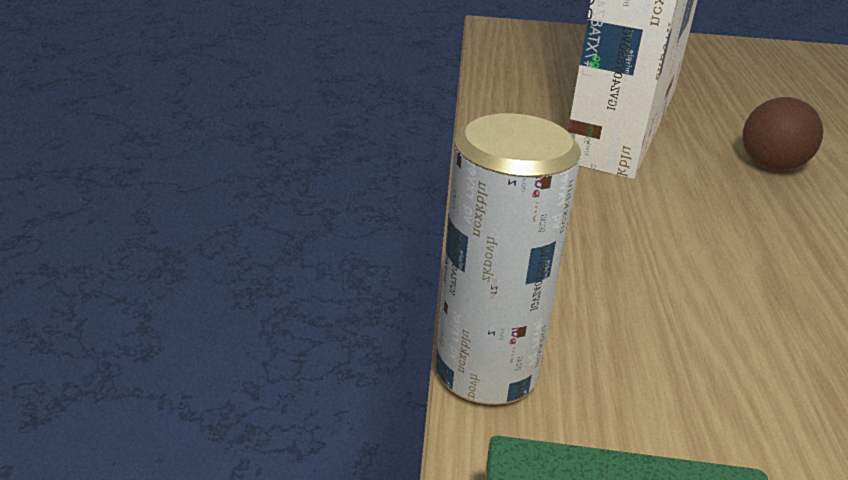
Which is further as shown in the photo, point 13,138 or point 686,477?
point 13,138

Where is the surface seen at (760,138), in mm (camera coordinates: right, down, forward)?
(254, -77, 578)

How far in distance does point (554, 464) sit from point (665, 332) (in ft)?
0.526

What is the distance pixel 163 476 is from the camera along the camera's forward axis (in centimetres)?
111.3

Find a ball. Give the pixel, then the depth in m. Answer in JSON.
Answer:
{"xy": [782, 134], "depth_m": 0.568}

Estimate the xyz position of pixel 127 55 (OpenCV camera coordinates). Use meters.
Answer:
(-0.957, -0.596, 2.473)

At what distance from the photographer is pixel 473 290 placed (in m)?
0.336

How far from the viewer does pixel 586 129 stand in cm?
57.4

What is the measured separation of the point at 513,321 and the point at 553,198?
0.206 feet

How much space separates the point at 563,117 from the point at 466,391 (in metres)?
0.362

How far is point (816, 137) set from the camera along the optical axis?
0.570 m

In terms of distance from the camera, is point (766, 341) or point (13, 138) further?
point (13, 138)

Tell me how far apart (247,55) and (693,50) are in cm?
195.3

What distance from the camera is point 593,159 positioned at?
0.583m

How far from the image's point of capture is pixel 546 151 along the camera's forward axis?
30.9 centimetres

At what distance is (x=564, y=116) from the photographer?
0.668 metres

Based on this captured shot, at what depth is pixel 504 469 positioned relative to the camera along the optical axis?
294 millimetres
